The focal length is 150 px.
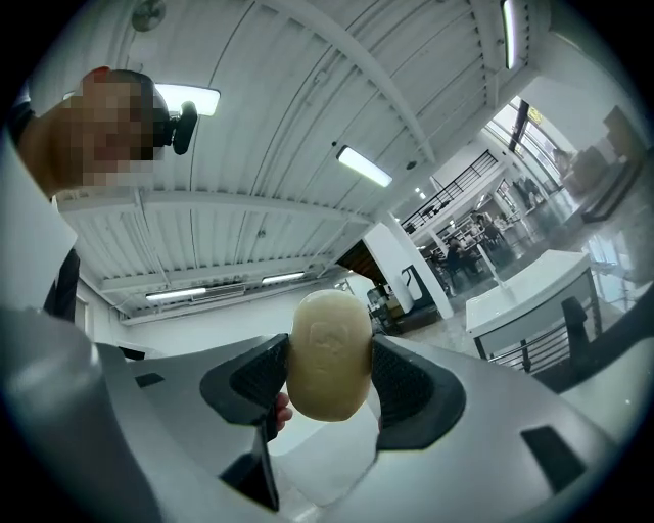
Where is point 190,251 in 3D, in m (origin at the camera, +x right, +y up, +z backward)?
(-2.134, 0.138, -1.954)

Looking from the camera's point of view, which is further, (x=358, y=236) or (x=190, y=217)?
(x=358, y=236)

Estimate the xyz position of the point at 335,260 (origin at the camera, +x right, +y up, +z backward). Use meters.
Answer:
(0.256, -0.012, -4.588)

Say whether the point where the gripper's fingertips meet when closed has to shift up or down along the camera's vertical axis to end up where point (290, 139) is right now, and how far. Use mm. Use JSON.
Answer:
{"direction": "up", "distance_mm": 1319}

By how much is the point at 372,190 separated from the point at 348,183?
2.225 ft

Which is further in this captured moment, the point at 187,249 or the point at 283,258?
the point at 283,258

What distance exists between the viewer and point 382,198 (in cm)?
316.0

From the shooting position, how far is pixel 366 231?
3738 millimetres

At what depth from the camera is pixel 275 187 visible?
1.819m

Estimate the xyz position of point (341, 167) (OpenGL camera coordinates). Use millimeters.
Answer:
(207, 1320, -1977)

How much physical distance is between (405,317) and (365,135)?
3575mm

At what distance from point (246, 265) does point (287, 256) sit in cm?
96.5

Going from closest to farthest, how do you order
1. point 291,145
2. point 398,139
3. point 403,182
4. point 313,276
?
point 291,145 → point 398,139 → point 403,182 → point 313,276

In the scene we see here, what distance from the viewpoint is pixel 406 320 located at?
3.142 m

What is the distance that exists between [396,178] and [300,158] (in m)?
2.047

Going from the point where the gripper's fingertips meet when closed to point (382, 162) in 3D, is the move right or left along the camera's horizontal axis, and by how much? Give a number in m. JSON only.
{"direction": "right", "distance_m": 0.907}

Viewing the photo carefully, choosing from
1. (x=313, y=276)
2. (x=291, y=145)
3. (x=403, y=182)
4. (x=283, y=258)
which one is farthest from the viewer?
(x=313, y=276)

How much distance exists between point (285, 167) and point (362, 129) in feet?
3.442

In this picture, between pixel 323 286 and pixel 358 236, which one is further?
pixel 323 286

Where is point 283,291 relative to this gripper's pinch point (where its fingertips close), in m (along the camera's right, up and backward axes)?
(-1.311, -0.888, -4.427)

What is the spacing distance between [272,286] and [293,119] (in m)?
4.215

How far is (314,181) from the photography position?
2.014m

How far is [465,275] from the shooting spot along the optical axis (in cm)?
297.4

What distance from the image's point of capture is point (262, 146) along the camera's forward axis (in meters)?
1.286

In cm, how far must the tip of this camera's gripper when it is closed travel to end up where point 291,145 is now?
188.0

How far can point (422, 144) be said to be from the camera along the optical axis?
5.883ft

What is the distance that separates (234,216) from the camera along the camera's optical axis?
6.202 ft
